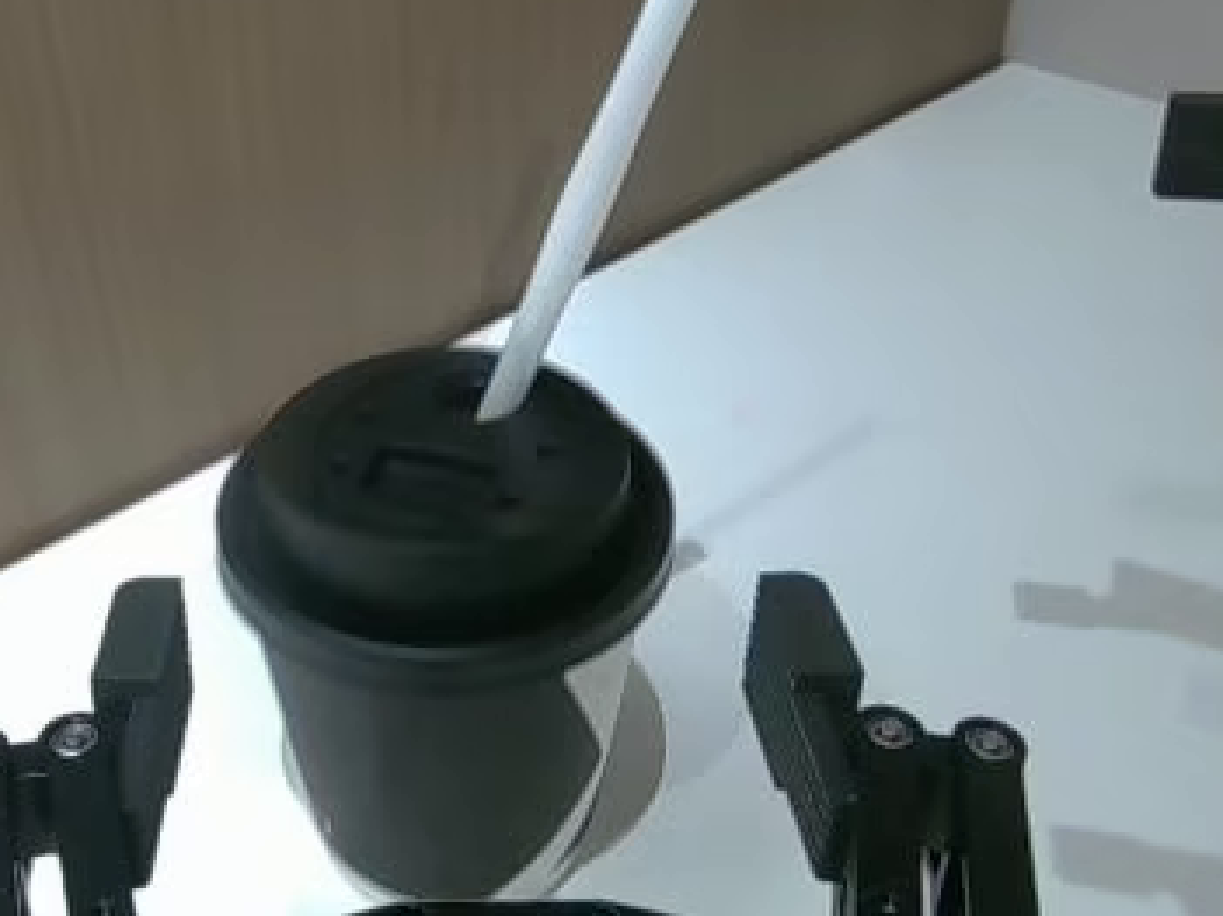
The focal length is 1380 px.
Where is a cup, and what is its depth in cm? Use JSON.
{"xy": [444, 649], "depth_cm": 24.0}
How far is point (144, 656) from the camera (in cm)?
16.3
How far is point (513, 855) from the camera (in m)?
0.283
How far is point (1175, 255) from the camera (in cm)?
53.6
